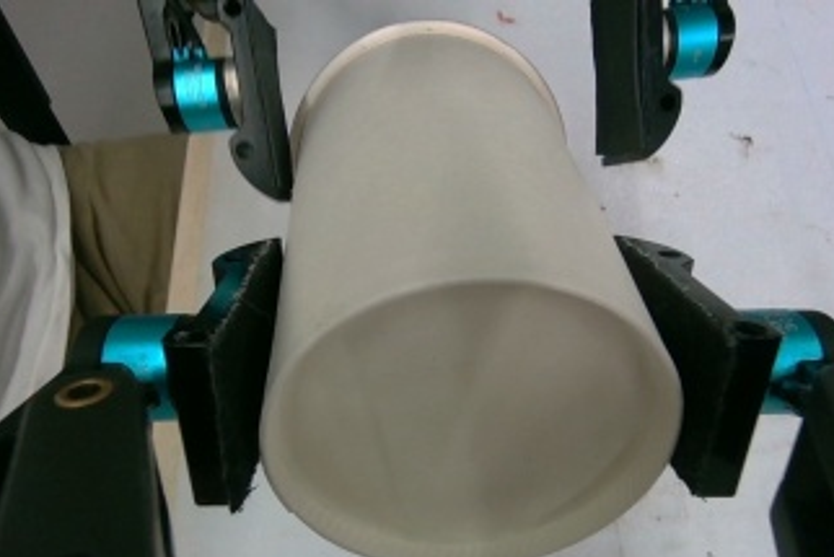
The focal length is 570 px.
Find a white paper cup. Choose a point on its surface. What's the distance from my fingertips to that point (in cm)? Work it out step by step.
Where the fingertips would meet: at (445, 342), depth ≈ 11.2 cm
White paper cup: at (467, 433), depth ≈ 8.1 cm
Ahead = object depth - fingertip depth = 8.1 - 11.2 = -3.1 cm
Right of the fingertips ≈ 0.1 cm
Down from the fingertips ≈ 1.1 cm
Straight-line distance = √(ahead² + right² + down²) = √((-3.1)² + 0.1² + 1.1²) = 3.3 cm
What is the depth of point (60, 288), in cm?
30.1
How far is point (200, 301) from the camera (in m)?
0.234
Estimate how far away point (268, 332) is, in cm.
9.0
